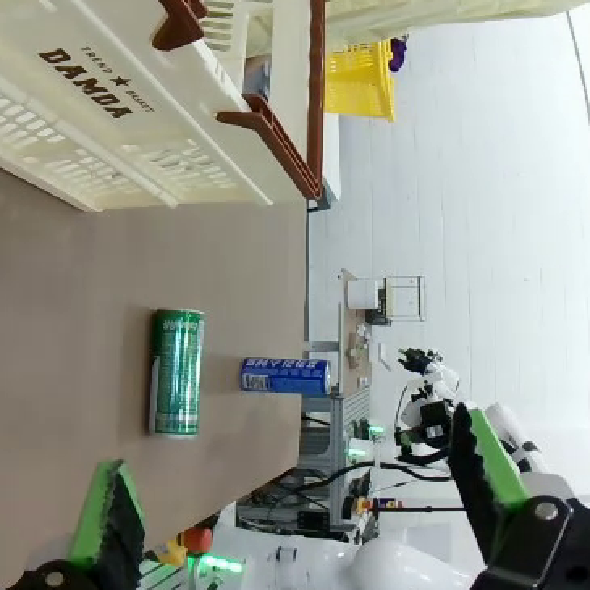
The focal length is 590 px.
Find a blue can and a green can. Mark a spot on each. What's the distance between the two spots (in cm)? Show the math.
Blue can: pixel (304, 377), depth ≈ 83.3 cm
Green can: pixel (178, 332), depth ≈ 58.5 cm
Offset in the image plane ≈ 17.3 cm
Depth offset = 83.3 − 58.5 = 24.8 cm
Straight-line distance = √(offset in the image plane² + depth offset²) = √(17.3² + 24.8²) = 30.2 cm
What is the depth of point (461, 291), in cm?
419.3
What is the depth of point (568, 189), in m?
3.90
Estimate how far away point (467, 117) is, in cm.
428.5
